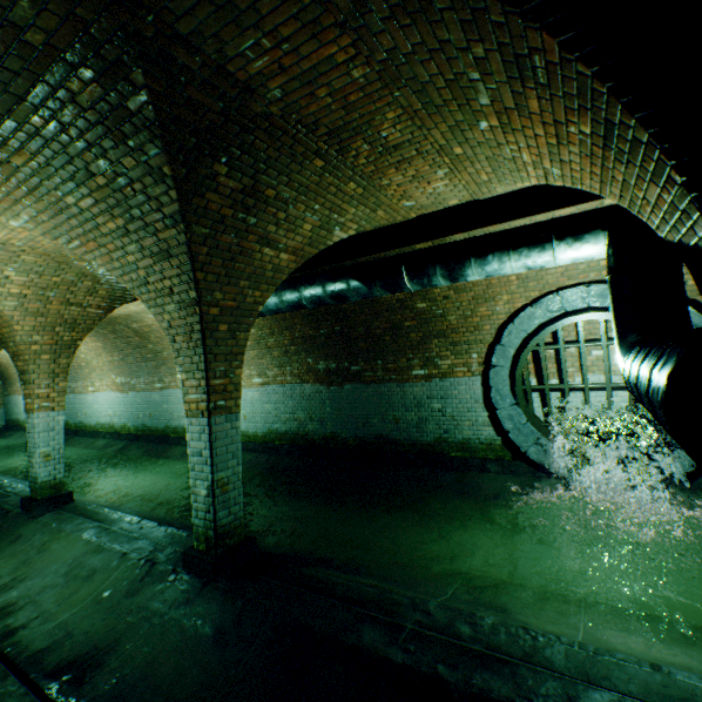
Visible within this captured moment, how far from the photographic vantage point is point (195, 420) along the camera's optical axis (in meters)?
4.54

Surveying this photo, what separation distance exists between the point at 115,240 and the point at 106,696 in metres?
4.22

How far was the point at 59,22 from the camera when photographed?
6.61ft

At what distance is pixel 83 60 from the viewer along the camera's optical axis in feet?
7.75

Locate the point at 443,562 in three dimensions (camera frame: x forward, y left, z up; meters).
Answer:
(5.17, -1.26, -2.89)

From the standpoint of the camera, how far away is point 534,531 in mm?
5805

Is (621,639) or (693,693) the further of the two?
(621,639)

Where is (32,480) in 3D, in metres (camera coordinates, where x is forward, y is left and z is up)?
(7.20, 6.02, -2.44)

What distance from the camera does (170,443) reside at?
13134mm

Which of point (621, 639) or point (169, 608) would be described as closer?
point (621, 639)

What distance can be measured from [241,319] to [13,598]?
4.54 metres

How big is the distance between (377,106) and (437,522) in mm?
6109

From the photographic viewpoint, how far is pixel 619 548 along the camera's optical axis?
519 centimetres

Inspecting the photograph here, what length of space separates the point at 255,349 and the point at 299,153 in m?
7.84

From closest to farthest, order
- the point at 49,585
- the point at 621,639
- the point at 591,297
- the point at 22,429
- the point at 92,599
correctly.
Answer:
the point at 621,639 → the point at 92,599 → the point at 49,585 → the point at 591,297 → the point at 22,429

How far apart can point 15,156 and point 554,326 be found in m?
7.13

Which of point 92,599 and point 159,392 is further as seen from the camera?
point 159,392

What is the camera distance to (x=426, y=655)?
297 centimetres

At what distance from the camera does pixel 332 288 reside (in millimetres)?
6346

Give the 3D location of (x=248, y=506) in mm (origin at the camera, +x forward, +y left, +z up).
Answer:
(7866, 2125, -3215)

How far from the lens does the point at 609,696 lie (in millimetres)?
2510

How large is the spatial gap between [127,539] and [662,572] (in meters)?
7.12

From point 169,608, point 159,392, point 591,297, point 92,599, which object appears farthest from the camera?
point 159,392
